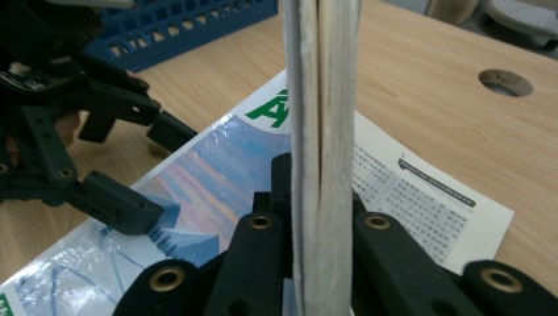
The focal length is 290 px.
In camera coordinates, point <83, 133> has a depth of 20.7 cm.
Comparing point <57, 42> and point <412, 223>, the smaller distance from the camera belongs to point <57, 42>.
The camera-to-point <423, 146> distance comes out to 23.1 cm.
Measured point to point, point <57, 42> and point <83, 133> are 7.5 cm apart.
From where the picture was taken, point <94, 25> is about 16.9 cm away.
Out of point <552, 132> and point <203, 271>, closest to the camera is point <203, 271>.
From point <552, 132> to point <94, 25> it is 35.4 cm.
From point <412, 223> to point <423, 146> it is 7.4 cm.
